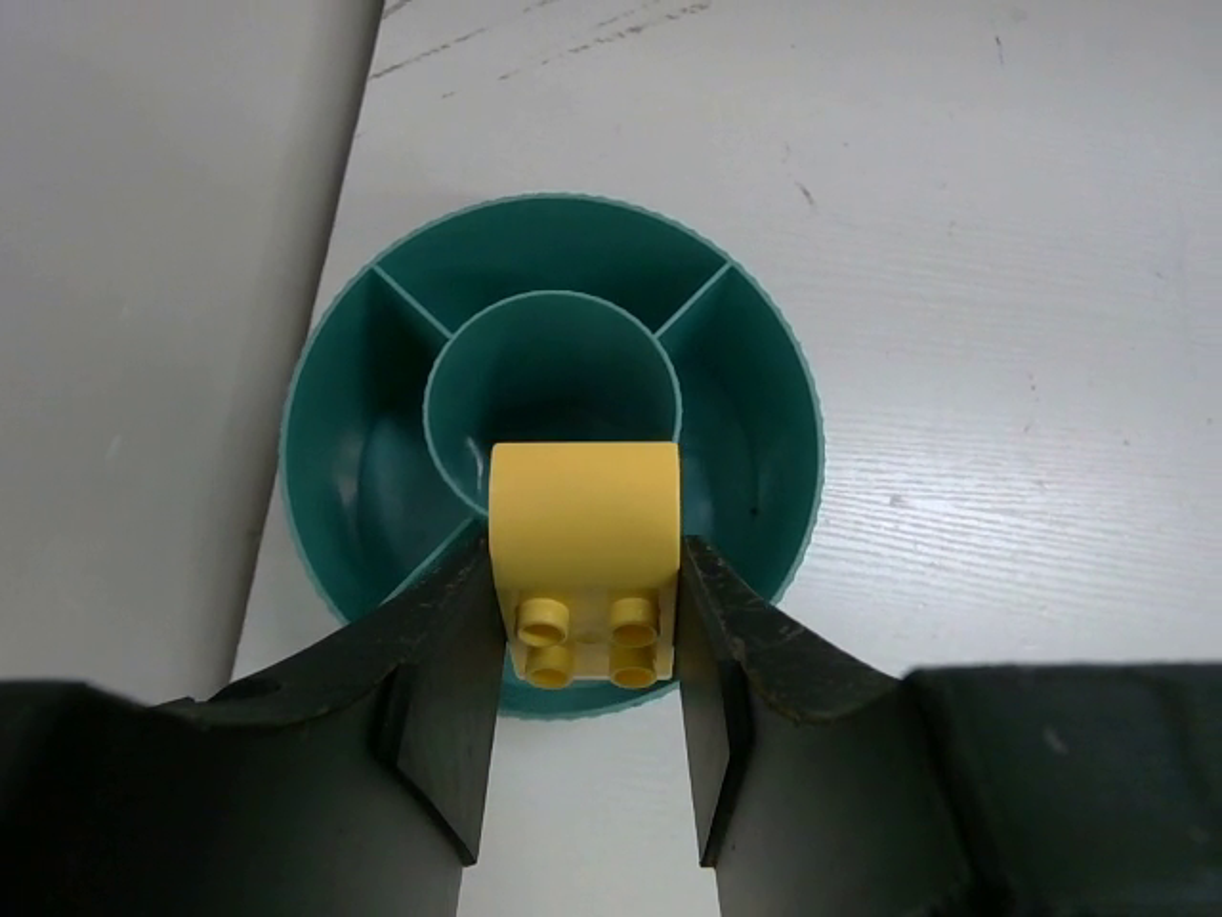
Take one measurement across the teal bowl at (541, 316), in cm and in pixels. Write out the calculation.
Actual size ≈ 14.7 cm
Opposite edges: (284, 415), (815, 390)
Size in the image = √((815 − 284)² + (415 − 390)²) = 532 px
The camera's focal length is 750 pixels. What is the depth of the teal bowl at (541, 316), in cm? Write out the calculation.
Distance = focal length × actual size ÷ size in the image = 750 × 14.7 ÷ 532 = 20.7 cm
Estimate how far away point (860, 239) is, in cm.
32.9
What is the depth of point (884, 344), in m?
0.32
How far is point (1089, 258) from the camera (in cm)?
33.3
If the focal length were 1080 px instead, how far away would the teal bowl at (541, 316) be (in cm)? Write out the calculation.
Distance = focal length × actual size ÷ size in the image = 1080 × 14.7 ÷ 532 = 29.8 cm
